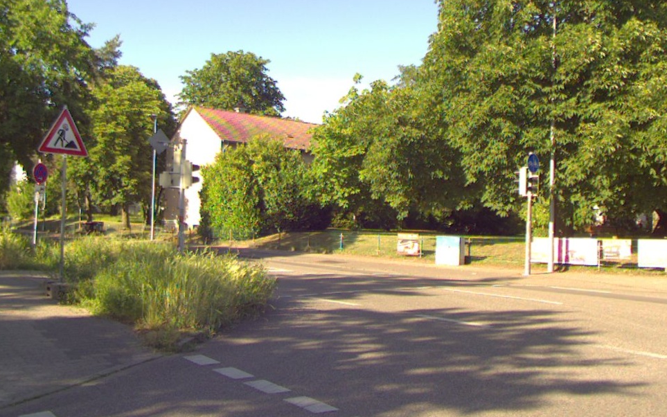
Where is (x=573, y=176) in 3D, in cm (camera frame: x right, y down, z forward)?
(794, -102, 2387)

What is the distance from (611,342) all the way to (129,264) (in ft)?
21.9

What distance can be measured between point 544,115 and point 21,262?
17.4 metres

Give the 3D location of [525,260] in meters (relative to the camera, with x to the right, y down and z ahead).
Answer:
(6.57, 1.72, 24.52)

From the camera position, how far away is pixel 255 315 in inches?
397

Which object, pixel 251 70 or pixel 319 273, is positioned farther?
pixel 251 70

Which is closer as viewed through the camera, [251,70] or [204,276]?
[204,276]

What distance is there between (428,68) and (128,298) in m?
18.4

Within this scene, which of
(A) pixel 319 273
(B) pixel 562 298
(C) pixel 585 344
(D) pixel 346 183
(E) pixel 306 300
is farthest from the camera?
(D) pixel 346 183

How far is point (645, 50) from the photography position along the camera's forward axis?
72.4 feet

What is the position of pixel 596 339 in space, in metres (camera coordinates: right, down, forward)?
(3.30, 1.60, 9.10)

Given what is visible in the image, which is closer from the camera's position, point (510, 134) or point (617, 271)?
point (617, 271)

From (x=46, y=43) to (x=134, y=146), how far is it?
97.0 ft

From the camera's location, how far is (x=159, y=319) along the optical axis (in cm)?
855

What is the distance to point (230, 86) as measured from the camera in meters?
70.7

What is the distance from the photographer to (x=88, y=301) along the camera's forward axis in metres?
9.43

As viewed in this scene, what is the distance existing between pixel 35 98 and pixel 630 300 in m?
21.3

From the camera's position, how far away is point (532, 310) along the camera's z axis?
11.6 meters

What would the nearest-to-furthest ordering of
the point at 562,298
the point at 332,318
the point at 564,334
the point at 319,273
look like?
the point at 564,334 < the point at 332,318 < the point at 562,298 < the point at 319,273

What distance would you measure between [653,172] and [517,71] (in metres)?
5.17

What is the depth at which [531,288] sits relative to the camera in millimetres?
15463

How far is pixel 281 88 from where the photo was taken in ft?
250

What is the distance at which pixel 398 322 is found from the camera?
9.89m
